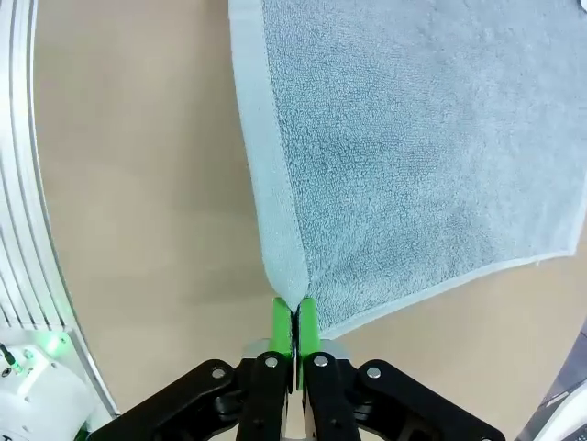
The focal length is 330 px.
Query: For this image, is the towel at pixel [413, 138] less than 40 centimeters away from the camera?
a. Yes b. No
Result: a.
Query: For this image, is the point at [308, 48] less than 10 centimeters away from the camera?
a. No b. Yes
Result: a.
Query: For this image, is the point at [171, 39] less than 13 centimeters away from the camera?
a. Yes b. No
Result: b.
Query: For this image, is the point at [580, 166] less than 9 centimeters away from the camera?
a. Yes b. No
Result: b.
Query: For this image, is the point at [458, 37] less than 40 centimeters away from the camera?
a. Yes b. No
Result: a.
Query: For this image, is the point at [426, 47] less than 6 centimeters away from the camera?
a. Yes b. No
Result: b.
